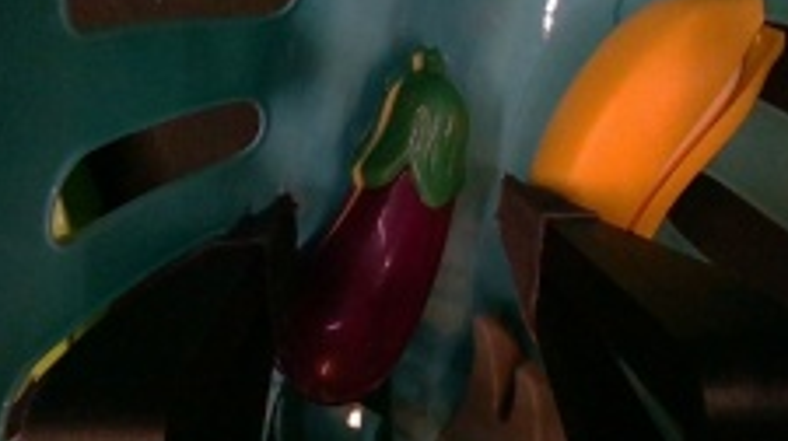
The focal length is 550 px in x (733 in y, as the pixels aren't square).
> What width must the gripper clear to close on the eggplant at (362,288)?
I'd say 28 mm.
